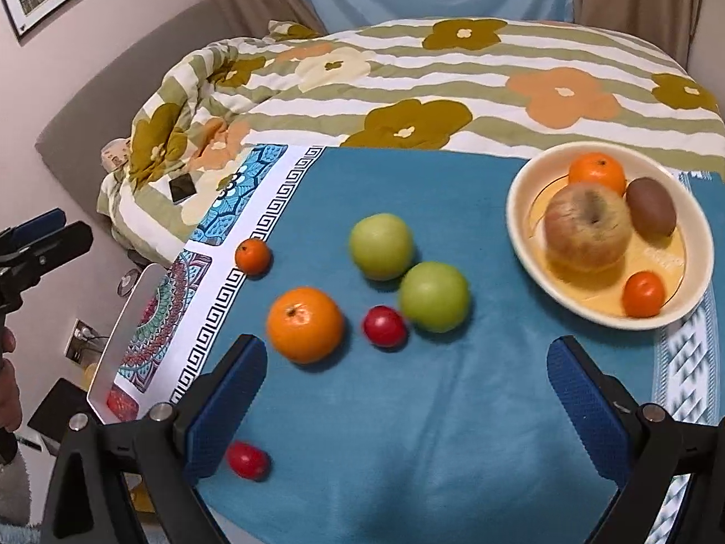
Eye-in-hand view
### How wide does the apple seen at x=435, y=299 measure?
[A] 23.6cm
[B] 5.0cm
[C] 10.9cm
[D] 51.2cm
[B] 5.0cm

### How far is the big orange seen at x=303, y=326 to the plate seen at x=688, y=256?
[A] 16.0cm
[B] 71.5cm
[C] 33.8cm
[C] 33.8cm

